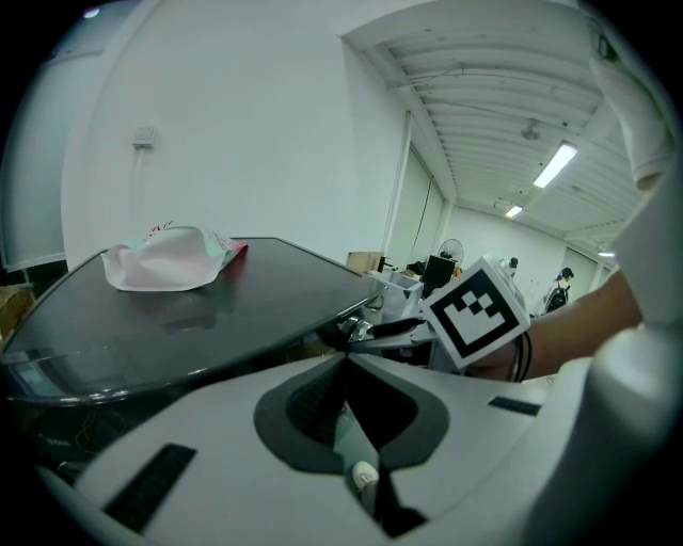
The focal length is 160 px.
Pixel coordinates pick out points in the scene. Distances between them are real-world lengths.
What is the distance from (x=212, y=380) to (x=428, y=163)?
3.444m

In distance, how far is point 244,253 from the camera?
345 millimetres

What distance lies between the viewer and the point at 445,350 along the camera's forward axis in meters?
0.110

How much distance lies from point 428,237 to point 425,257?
61.7 cm

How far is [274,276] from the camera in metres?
0.250

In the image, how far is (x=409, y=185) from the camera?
2.137 meters

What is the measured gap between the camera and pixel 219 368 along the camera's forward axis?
0.087m

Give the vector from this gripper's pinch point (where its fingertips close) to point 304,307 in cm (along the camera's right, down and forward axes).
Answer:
(-5.0, -1.4, 7.2)

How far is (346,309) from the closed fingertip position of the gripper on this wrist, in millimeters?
81

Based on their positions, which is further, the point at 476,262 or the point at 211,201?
the point at 211,201

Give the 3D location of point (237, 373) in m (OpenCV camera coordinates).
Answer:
(-0.078, 0.076, 0.097)

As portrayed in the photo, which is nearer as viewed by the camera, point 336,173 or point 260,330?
point 260,330

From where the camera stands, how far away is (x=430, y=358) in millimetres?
121

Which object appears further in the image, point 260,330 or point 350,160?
point 350,160

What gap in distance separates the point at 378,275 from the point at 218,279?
1503 millimetres

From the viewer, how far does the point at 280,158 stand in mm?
696

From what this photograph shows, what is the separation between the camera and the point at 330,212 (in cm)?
107.5

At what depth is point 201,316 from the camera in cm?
12.7

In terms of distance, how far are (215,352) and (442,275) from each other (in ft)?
8.538

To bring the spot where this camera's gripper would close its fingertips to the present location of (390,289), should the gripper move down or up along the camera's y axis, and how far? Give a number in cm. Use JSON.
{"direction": "down", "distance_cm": 8.6}

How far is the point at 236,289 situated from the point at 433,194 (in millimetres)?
4136

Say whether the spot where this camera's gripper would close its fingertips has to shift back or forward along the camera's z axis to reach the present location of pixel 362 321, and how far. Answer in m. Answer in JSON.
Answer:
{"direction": "forward", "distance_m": 0.116}

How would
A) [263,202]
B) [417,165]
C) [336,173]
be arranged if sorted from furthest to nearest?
[417,165]
[336,173]
[263,202]

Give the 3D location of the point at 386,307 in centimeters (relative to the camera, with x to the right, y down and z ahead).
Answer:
(42.8, 31.9, 145.9)

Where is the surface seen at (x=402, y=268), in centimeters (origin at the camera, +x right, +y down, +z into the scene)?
(124.0, -11.3, 311.4)

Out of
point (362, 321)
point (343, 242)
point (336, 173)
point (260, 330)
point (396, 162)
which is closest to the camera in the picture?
point (260, 330)

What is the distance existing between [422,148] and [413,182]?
556mm
